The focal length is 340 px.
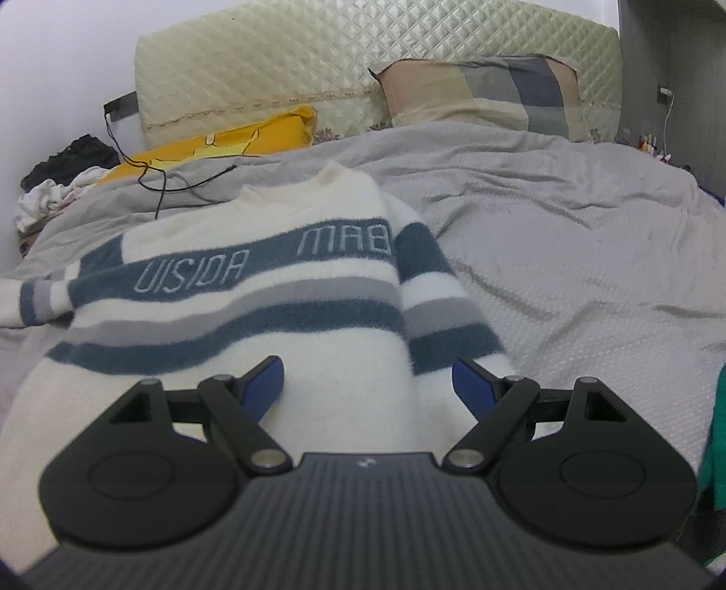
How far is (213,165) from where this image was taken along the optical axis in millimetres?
601

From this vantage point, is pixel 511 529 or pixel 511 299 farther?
pixel 511 299

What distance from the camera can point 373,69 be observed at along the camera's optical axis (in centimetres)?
81.4

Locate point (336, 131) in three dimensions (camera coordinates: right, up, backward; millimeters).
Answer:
(-98, 461, -953)

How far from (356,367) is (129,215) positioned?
57.8 cm

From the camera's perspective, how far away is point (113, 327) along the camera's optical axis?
25.1 cm

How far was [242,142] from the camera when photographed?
0.719 m

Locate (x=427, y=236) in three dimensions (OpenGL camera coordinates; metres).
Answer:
(0.059, 0.046, -0.335)

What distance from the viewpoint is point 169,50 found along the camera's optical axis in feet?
2.430

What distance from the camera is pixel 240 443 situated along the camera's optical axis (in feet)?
0.197

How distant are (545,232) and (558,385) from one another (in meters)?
0.253

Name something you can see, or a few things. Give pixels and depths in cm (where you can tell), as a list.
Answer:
- grey bedspread (567,254): 33.3 cm
- white fuzzy sweater (254,291): 25.4 cm
- black cable (161,182)
- quilted headboard (318,59): 83.6 cm
- checked pillow (481,95): 78.8 cm
- yellow cloth (218,145): 75.6 cm

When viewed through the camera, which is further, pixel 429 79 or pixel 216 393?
pixel 429 79

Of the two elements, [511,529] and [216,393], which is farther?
[216,393]

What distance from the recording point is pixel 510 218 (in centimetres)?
41.5

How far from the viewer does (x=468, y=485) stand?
0.157 ft

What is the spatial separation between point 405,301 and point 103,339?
28.2 cm

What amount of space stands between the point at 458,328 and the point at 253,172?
0.503 m
